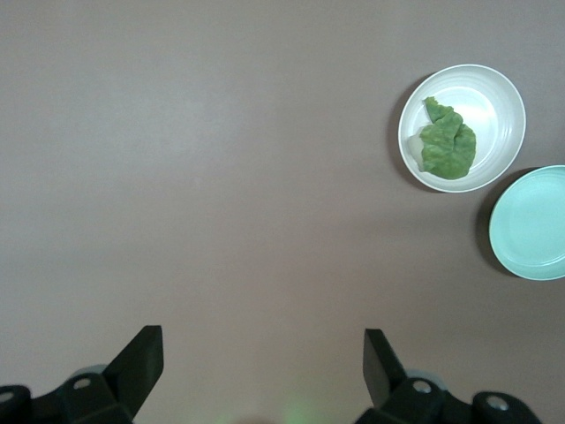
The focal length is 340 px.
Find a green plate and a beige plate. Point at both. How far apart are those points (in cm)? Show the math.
Green plate: pixel (534, 225), depth: about 58.7 cm
Beige plate: pixel (508, 97), depth: about 53.7 cm
Gap in the image plane: about 21.9 cm
Depth gap = 58.7 - 53.7 = 5.0 cm
Straight-line distance = sqrt(gap in the image plane^2 + depth gap^2) = sqrt(21.9^2 + 5.0^2) = 22.5 cm
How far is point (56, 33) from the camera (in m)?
0.547
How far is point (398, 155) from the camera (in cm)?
57.5
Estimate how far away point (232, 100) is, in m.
0.562
